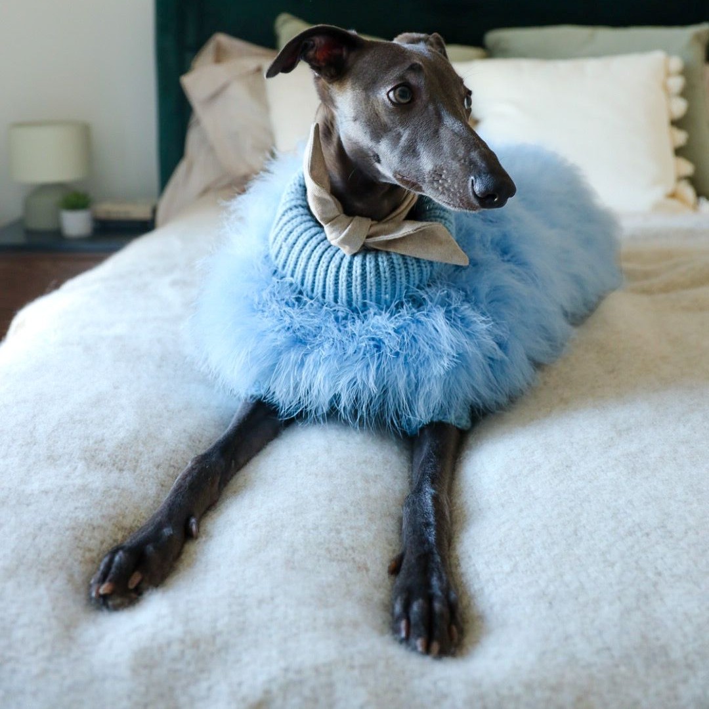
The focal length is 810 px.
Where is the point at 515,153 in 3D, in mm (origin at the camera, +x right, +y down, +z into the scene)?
(331, -415, 1663)

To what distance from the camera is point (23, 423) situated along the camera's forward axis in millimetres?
1125

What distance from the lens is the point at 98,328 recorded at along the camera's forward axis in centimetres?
149

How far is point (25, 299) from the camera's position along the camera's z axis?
2438 mm

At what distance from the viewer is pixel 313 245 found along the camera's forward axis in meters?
1.23

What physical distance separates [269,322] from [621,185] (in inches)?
55.8

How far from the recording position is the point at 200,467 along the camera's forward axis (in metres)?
1.04

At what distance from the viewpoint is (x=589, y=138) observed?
2256 millimetres

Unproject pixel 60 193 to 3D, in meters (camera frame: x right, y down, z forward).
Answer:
(-0.97, -0.53, 2.67)

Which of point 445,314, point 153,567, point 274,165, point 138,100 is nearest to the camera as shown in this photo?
point 153,567

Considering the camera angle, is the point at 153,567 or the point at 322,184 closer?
the point at 153,567

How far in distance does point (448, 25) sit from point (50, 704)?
2600 millimetres

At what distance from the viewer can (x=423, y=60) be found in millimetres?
1144

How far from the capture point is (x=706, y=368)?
128 centimetres

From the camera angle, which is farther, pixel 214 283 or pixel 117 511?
pixel 214 283

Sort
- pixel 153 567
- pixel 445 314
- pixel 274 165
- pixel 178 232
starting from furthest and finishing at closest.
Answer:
1. pixel 178 232
2. pixel 274 165
3. pixel 445 314
4. pixel 153 567

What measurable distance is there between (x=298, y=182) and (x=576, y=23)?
6.40ft

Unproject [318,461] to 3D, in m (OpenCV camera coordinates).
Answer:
(-0.05, 0.15, 1.09)

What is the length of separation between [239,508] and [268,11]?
216 cm

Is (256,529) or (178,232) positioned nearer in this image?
(256,529)

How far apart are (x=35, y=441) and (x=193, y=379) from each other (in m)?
0.33

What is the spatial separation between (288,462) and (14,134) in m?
1.90

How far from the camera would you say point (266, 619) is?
76 cm
